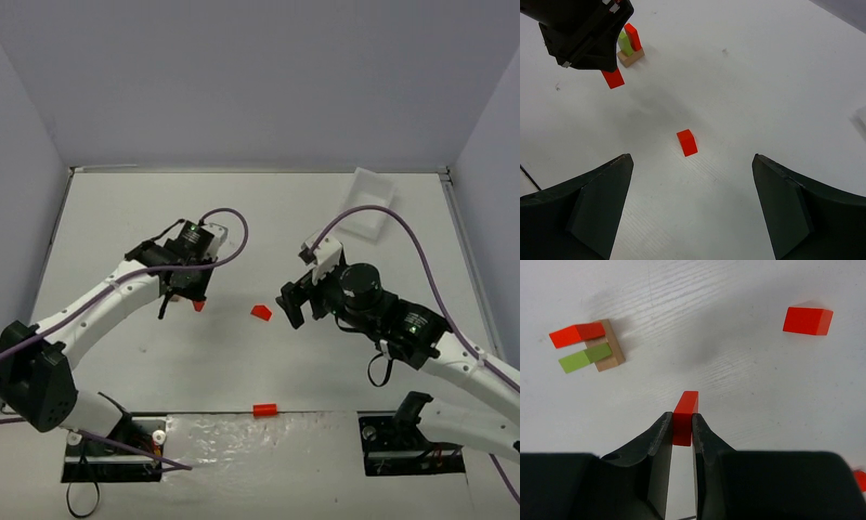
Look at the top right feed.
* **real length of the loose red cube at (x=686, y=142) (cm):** 5
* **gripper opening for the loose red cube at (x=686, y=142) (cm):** 3
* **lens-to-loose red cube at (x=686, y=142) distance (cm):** 37
